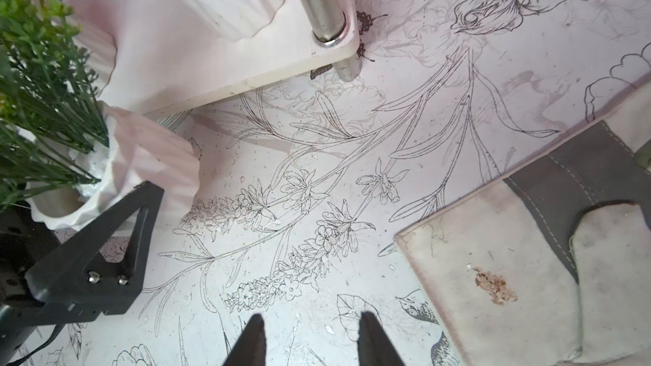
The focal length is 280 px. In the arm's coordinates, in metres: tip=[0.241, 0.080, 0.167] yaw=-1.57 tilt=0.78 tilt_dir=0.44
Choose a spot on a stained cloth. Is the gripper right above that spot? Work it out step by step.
Stained cloth: at (525, 271)
Spot straight below the gripper: (385, 276)
Offset right in the picture ~ 0.098 m
Offset up in the picture ~ 0.008 m
Picture right, in the arm's axes = (cos(yaw), sin(yaw)) = (cos(-1.57), sin(-1.57)) = (0.001, -1.000)
Picture up, in the arm's axes = (-sin(yaw), cos(yaw)) = (1.000, 0.001)
Move = offset right * picture right + offset up * picture up = 0.098 * (0.001, -1.000) + 0.008 * (1.000, 0.001) = (0.008, -0.098) m
Goal = tip + move = (0.241, 0.080) + (0.008, -0.098) = (0.249, -0.018) m
Distance to move = sqrt(0.008**2 + (-0.098)**2) = 0.098 m
Lined up (within 0.02 m)? 0.098 >= 0.02, so no
